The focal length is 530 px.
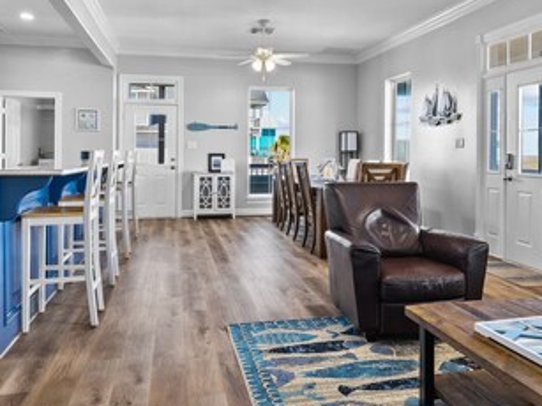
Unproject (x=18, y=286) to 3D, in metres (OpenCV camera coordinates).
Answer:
(-1.55, 0.50, 3.33)

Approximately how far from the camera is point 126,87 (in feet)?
27.5

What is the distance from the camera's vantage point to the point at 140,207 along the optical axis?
8649 millimetres

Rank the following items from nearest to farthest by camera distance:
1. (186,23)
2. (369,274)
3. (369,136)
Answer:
(369,274) → (186,23) → (369,136)

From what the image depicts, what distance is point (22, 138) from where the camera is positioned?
9837 mm

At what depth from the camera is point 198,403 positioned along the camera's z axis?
96.6 inches

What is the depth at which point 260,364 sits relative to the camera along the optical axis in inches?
112

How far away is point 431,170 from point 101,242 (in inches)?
162

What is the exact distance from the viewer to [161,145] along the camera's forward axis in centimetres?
865

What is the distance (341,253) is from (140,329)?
134cm

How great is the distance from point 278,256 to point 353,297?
2.46 metres

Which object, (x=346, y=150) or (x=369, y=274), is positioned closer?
(x=369, y=274)

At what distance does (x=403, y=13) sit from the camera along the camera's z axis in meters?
6.28

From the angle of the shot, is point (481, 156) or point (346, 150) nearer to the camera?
point (481, 156)

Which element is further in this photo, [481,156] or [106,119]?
[106,119]

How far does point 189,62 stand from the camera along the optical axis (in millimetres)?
8563

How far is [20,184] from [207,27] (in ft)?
15.4

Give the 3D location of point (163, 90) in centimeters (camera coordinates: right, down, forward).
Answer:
(-178, -187, 859)

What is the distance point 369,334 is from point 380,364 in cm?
33

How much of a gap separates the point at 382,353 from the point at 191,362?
40.5 inches

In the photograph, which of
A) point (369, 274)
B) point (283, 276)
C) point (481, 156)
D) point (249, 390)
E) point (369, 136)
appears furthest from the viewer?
point (369, 136)

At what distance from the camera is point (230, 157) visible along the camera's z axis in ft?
29.1

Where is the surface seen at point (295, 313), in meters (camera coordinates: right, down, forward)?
(0.17, 0.74, 3.68)
